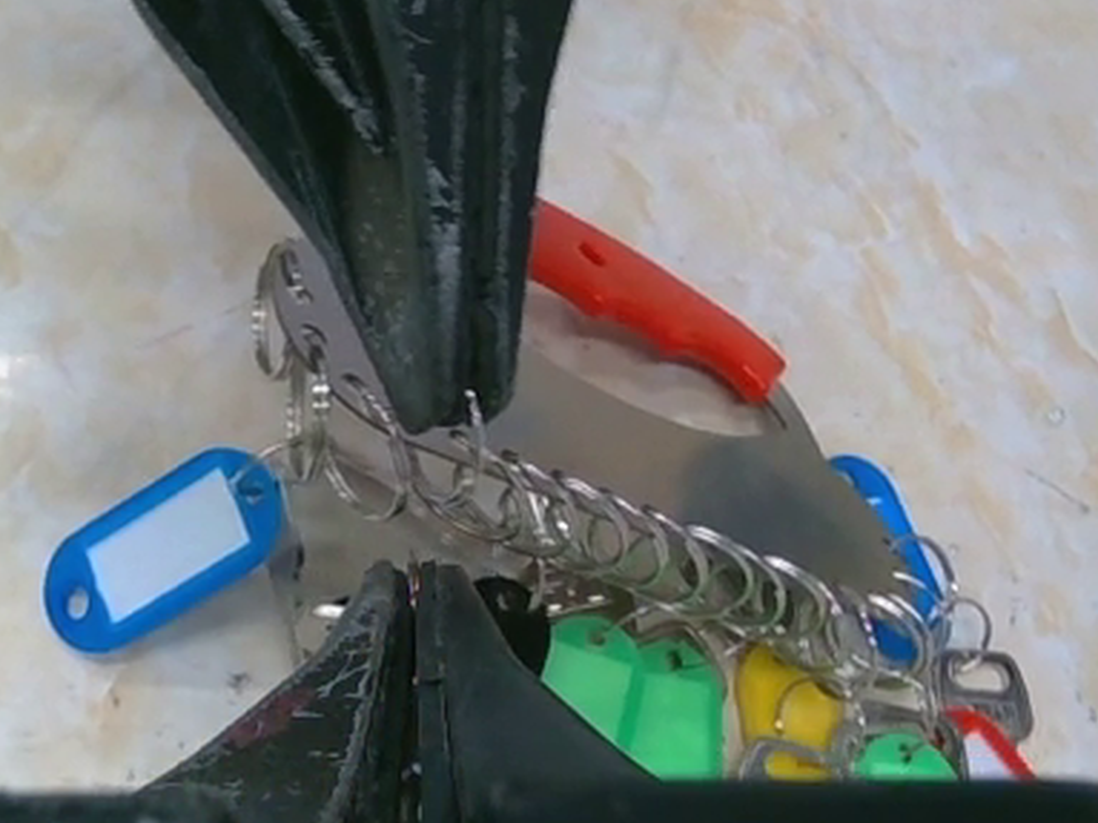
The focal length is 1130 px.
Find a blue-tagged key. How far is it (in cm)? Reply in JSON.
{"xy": [202, 529], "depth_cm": 18.9}
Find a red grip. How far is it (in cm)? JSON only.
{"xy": [583, 265], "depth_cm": 24.6}
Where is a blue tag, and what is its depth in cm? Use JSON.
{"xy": [864, 474], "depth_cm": 25.4}
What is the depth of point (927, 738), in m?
0.226
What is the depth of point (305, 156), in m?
0.151
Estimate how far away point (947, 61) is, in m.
0.335
